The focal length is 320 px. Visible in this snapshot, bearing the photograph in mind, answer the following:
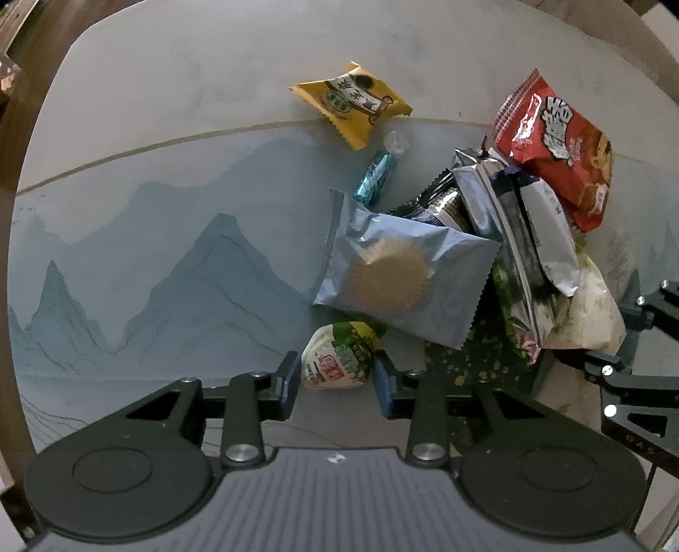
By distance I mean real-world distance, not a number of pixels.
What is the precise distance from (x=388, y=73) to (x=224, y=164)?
124 millimetres

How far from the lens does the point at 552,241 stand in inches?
5.17

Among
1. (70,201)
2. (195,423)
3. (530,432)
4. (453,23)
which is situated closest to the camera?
(530,432)

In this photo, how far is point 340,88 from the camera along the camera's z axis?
152mm

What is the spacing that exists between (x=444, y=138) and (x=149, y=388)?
0.240 meters

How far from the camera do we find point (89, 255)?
6.21 inches

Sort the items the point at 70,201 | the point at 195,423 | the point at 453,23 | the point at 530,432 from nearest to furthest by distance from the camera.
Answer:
the point at 530,432 → the point at 195,423 → the point at 70,201 → the point at 453,23

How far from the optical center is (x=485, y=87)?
0.185 metres

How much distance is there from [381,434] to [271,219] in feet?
0.457

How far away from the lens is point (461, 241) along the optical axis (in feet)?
0.449

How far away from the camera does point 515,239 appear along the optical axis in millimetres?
134

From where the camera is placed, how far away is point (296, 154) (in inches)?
6.74

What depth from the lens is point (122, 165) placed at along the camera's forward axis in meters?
0.161

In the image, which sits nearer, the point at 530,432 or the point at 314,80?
the point at 530,432

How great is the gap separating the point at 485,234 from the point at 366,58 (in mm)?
144

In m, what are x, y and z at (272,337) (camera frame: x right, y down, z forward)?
(-0.034, 0.029, 0.168)

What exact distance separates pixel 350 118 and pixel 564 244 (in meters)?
0.129

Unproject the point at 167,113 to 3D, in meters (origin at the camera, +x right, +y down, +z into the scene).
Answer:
(-0.109, -0.111, 0.164)

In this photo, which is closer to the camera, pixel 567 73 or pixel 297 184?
pixel 297 184

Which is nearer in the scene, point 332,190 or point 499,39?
point 332,190

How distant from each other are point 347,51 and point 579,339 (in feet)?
0.796

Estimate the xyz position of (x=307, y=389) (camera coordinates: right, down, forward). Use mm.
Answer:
(-15, 59, 169)

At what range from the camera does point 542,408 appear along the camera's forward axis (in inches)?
2.76
